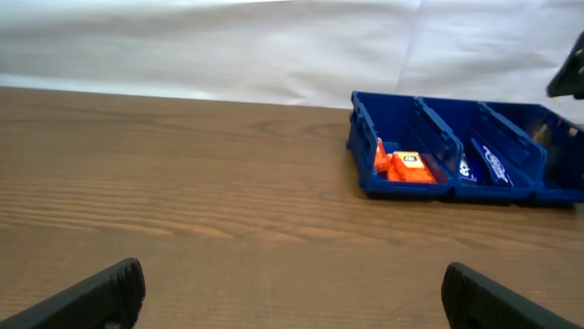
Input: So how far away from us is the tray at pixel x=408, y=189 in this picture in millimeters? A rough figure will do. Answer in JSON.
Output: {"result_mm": 371}
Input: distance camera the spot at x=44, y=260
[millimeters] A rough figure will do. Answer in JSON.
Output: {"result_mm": 278}
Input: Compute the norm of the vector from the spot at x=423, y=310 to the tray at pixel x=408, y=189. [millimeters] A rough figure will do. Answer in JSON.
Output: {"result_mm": 143}
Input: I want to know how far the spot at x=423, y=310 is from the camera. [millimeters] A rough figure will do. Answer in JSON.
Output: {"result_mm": 268}
